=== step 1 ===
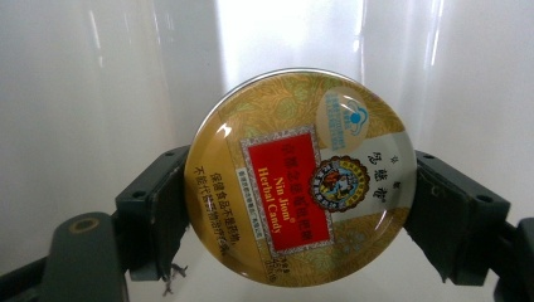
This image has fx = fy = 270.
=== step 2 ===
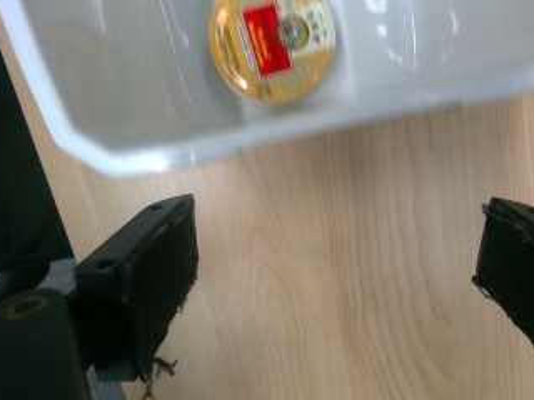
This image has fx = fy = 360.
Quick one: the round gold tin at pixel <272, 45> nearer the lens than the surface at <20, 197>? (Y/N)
Y.
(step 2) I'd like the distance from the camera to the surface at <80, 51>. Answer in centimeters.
The depth is 23.0cm.
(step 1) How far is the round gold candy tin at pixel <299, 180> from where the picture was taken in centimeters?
I'd estimate 7.9cm.
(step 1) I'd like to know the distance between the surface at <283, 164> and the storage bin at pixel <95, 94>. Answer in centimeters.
approx 13.1cm
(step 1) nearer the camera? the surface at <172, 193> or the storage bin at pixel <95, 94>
The surface at <172, 193>, I think.
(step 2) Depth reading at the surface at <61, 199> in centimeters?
About 25.2cm.
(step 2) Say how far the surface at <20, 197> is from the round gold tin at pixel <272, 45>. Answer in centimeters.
It's about 21.6cm.
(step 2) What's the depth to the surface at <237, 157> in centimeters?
About 24.3cm.
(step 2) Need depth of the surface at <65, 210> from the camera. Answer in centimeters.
Estimated at 25.3cm.
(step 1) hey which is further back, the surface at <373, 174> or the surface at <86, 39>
The surface at <86, 39>, it's more distant.
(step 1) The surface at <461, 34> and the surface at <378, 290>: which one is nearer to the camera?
The surface at <461, 34> is in front.
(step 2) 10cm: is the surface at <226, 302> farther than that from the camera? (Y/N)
Y.
